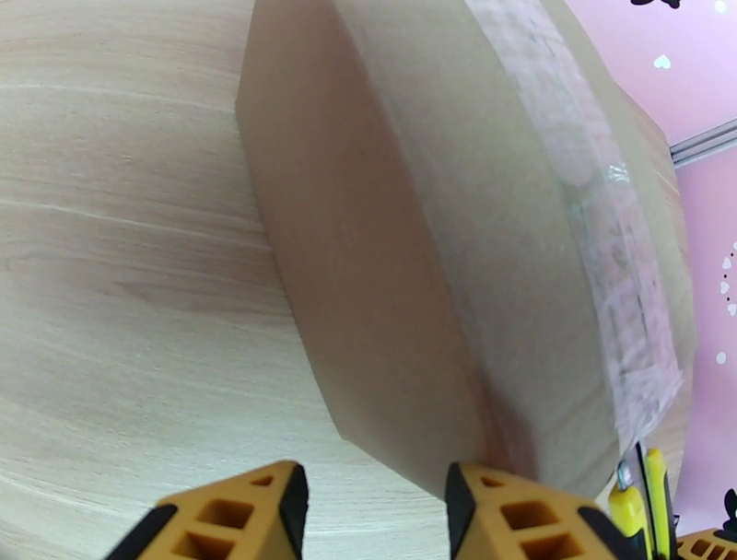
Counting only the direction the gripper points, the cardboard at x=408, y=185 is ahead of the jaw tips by 0.013 m.
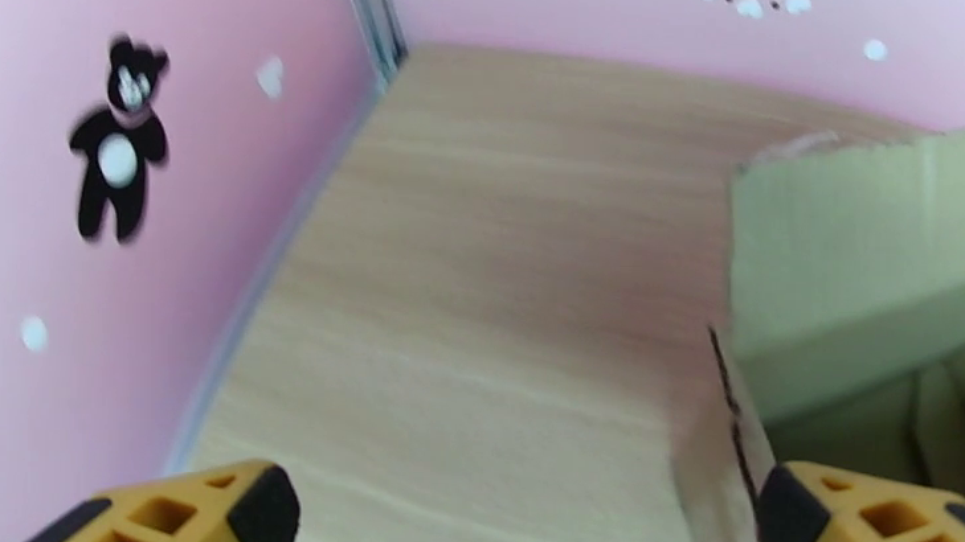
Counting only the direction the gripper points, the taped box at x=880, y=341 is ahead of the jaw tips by 0.108 m.
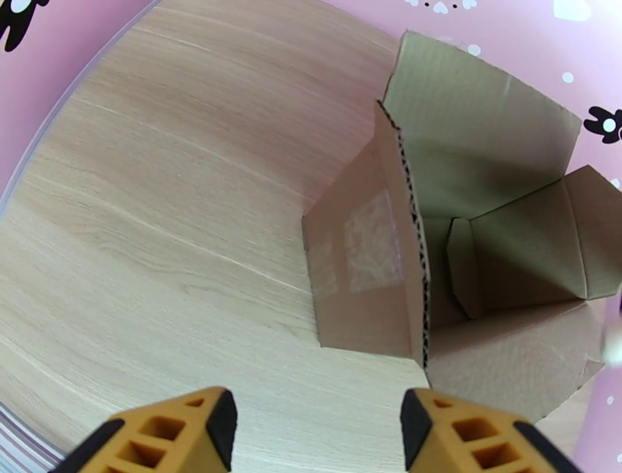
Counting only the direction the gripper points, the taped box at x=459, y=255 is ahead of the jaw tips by 0.267 m.
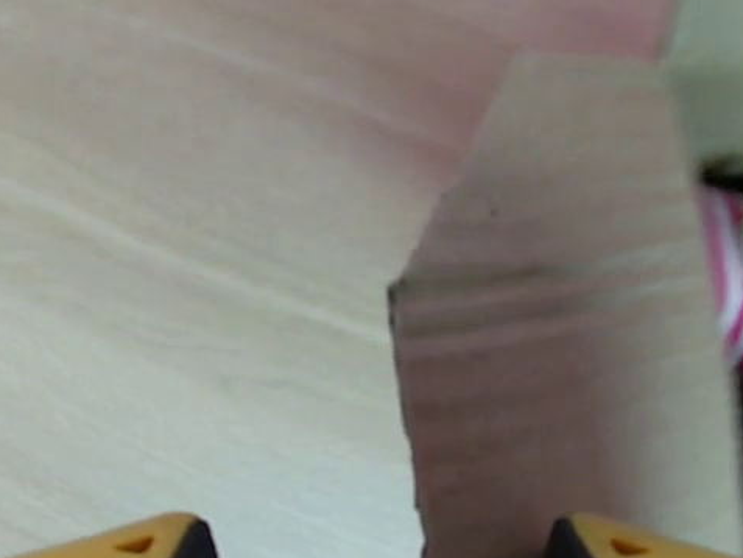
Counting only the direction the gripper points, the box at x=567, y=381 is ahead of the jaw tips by 0.028 m.
